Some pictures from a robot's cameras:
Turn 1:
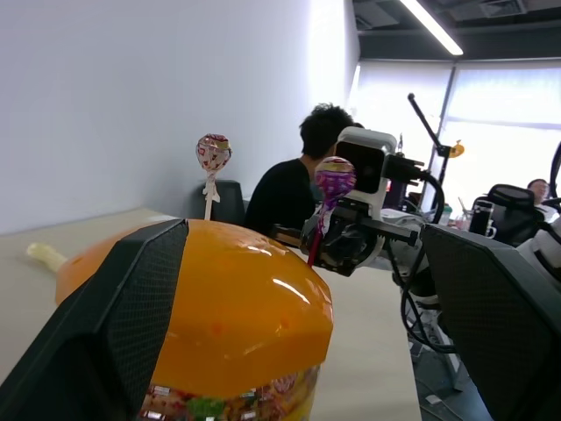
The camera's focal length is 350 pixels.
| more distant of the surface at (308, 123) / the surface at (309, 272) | surface at (308, 123) |
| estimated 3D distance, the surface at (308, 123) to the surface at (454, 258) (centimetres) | 113.8 |
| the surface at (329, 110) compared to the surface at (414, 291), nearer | surface at (414, 291) |
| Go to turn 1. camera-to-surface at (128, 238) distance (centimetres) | 7.6 |
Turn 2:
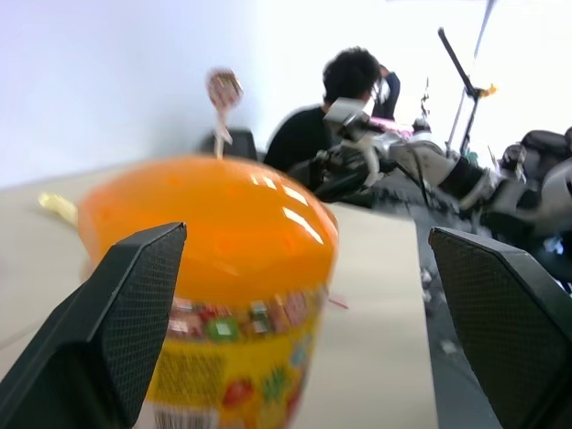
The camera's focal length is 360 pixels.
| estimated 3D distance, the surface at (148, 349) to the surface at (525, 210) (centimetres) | 48.3 |
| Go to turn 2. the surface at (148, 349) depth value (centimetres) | 7.4 |
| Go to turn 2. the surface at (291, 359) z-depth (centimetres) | 18.0 |
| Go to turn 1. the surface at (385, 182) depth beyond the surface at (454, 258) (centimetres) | 19.8 |
